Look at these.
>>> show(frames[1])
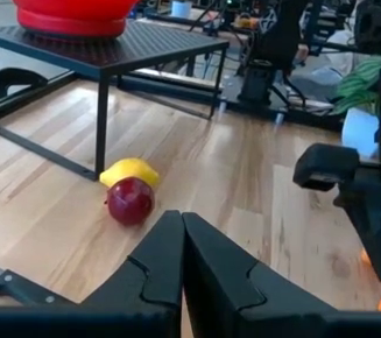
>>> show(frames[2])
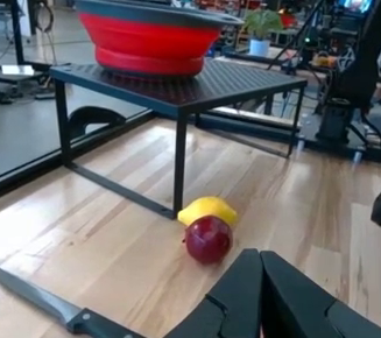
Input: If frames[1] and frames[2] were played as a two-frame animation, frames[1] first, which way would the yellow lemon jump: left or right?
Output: right
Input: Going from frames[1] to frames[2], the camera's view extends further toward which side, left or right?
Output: left
